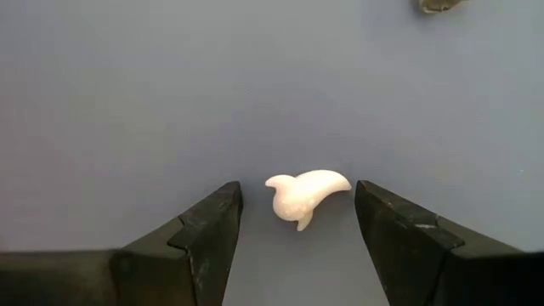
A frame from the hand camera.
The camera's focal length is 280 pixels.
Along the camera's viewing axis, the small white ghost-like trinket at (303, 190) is 3.9in out.
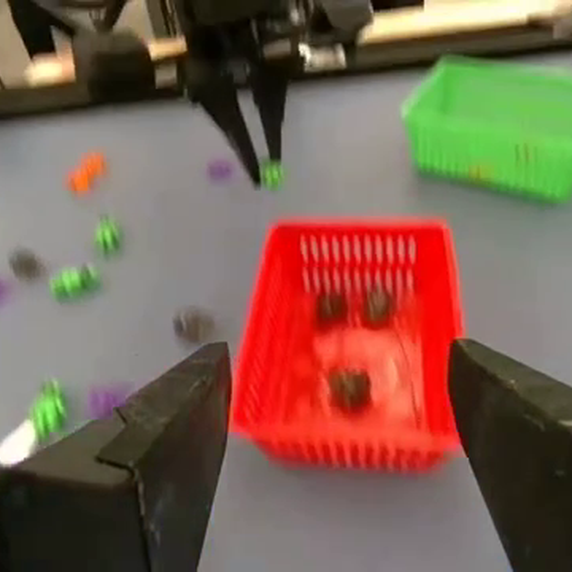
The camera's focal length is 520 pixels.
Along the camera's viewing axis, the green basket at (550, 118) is 18.1in out.
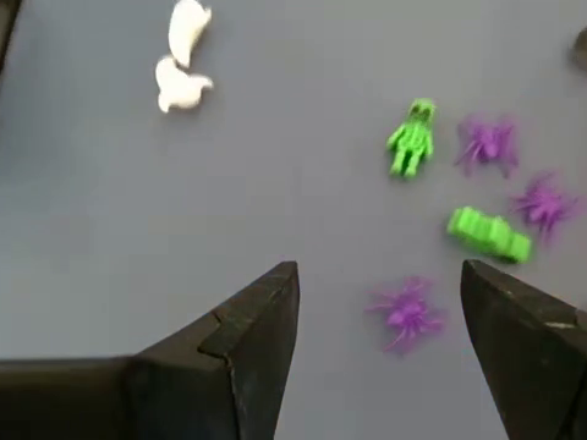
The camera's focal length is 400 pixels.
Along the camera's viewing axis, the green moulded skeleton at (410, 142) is 6.7in out.
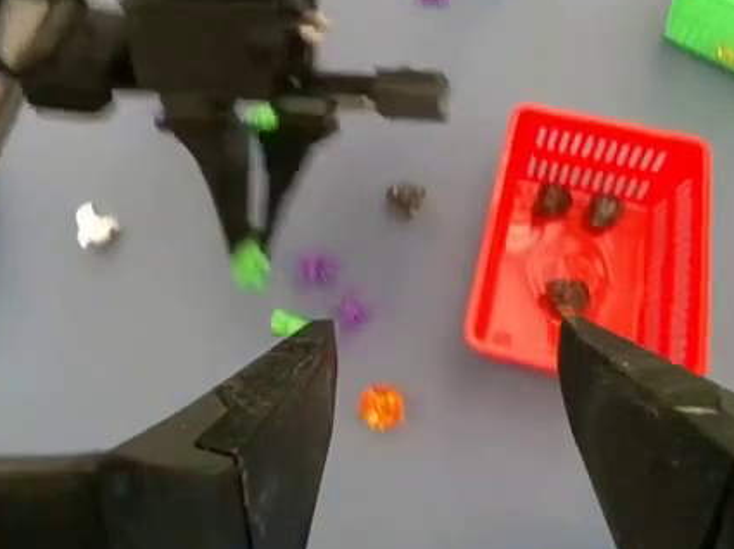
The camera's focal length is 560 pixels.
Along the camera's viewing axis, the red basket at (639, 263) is 13.4in out.
